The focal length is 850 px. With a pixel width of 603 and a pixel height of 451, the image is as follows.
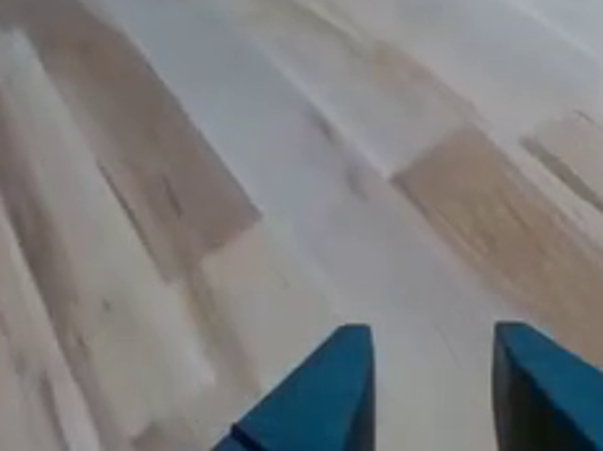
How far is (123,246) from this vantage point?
13.27 inches

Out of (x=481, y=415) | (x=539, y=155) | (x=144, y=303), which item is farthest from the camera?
(x=144, y=303)

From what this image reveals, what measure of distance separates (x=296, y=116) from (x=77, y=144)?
0.352 feet

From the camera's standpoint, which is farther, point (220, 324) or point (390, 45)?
point (390, 45)

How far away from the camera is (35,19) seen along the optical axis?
471mm

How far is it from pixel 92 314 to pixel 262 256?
0.068 m

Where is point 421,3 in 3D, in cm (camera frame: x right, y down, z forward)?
(5.3, -9.7, 36.3)

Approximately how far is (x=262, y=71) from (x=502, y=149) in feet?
0.404

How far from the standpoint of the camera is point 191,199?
33.9cm

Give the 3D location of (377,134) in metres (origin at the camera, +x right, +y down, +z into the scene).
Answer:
(0.030, -0.035, 0.325)

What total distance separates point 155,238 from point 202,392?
7.5cm

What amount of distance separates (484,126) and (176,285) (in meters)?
0.128

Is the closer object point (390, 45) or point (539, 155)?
point (539, 155)

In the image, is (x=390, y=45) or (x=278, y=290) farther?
(x=390, y=45)

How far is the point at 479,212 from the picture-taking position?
0.286 meters

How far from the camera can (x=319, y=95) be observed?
351 mm

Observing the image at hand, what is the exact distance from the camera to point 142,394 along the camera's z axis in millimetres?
290

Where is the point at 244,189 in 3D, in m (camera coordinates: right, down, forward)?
(-0.022, -0.014, 0.333)

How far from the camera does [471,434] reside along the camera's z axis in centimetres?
23.9

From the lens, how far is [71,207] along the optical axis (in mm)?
362

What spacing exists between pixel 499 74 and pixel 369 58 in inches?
2.31

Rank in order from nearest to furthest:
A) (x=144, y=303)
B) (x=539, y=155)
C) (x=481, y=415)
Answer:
(x=481, y=415) → (x=539, y=155) → (x=144, y=303)

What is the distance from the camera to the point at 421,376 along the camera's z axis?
10.10 inches
